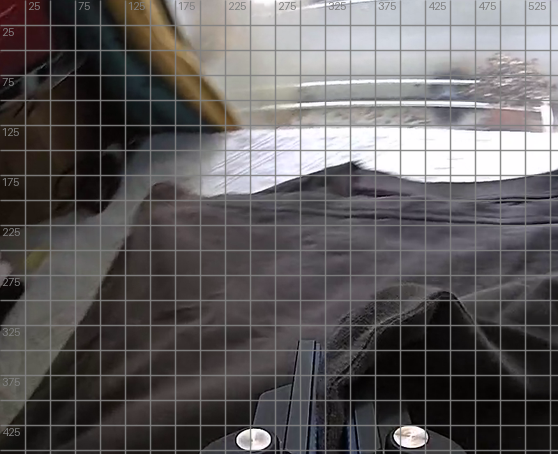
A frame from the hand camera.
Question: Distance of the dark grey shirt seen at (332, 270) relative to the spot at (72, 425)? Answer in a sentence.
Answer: The direct distance between the spot at (72, 425) and the dark grey shirt seen at (332, 270) works out to 18.9 cm.

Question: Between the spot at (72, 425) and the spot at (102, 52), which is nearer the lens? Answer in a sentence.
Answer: From the camera's viewpoint, the closer of the spot at (102, 52) and the spot at (72, 425) is the spot at (72, 425).

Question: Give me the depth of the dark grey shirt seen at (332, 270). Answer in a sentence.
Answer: By my estimate, the dark grey shirt seen at (332, 270) is 26.4 cm from the camera.

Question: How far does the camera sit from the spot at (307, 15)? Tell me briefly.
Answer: The spot at (307, 15) is at a depth of 172.1 cm.

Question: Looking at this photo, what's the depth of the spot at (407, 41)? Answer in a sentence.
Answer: The spot at (407, 41) has a depth from the camera of 160.4 cm.

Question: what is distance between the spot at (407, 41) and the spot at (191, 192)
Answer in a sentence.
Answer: The distance of the spot at (407, 41) from the spot at (191, 192) is about 154.6 cm.

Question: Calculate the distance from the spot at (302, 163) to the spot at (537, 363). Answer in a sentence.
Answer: The straight-line distance between the spot at (302, 163) and the spot at (537, 363) is 27.7 cm.

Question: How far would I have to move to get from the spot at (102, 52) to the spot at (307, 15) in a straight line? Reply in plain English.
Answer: Straight-line distance, the spot at (102, 52) to the spot at (307, 15): 157.1 cm.

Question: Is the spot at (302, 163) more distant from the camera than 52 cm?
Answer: No.

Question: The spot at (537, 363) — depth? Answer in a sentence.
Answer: From where the picture was taken, the spot at (537, 363) is about 12.7 cm away.

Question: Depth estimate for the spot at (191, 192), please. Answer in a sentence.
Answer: The spot at (191, 192) lies at roughly 38.7 cm from the camera.

